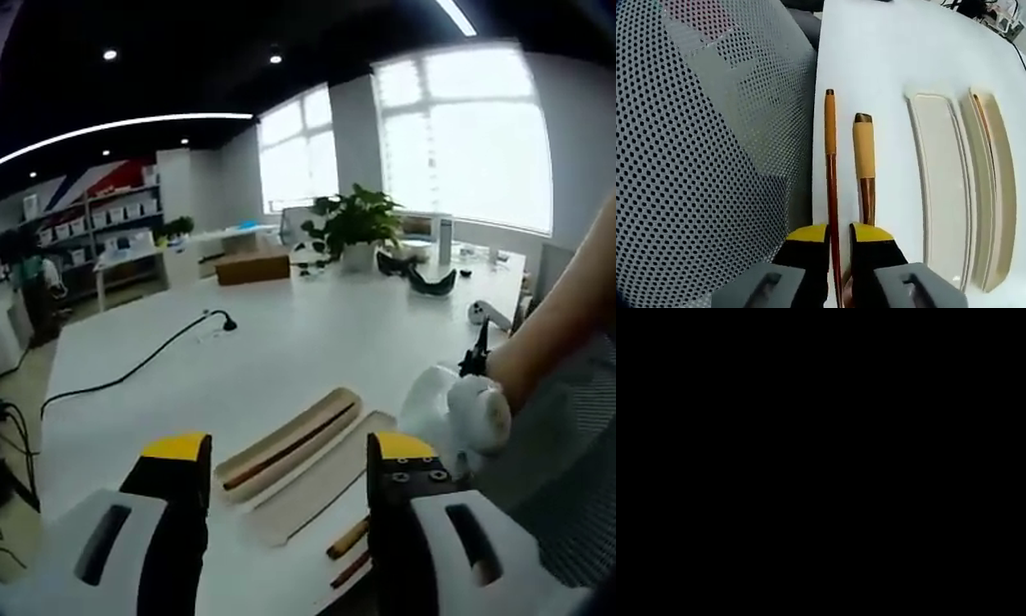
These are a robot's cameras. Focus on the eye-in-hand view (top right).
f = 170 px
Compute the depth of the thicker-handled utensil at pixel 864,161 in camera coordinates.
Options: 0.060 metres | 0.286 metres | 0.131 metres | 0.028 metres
0.131 metres
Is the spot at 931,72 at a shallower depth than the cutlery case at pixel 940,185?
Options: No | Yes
No
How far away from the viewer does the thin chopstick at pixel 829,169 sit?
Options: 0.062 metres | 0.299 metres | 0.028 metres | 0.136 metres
0.136 metres
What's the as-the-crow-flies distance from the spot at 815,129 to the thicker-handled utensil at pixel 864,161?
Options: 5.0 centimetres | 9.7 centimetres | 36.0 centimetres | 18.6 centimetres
5.0 centimetres
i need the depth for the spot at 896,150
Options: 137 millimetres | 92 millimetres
137 millimetres
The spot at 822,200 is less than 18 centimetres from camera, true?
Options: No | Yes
Yes
